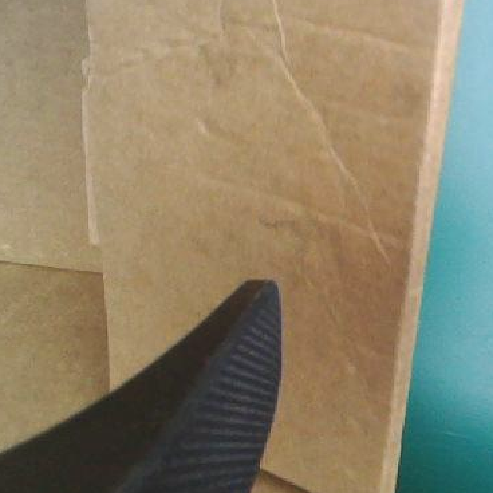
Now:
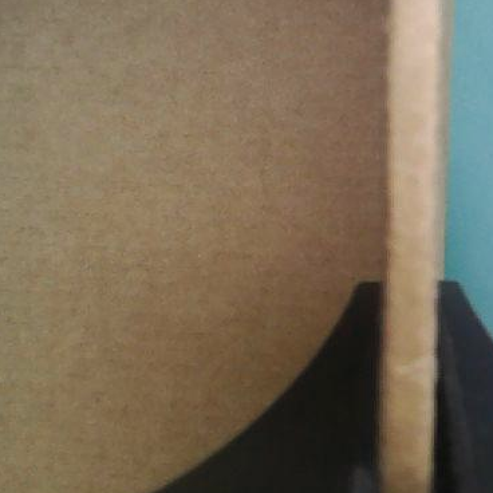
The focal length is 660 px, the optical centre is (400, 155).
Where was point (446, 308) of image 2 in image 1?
on the gripper
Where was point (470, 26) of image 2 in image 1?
out of view
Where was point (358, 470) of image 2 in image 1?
on the gripper
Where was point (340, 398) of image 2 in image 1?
on the gripper
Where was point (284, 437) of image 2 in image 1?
on the gripper
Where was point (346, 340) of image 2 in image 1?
on the gripper
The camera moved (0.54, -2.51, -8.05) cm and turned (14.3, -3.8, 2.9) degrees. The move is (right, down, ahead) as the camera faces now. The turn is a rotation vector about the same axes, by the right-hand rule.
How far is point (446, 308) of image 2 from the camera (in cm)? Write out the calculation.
Match in image 1: it moves with the camera, so can't triangulate
Depth ≈ 10.2 cm
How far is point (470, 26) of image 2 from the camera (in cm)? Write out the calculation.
Match in image 1: out of view, so can't triangulate
Depth ≈ 39.6 cm
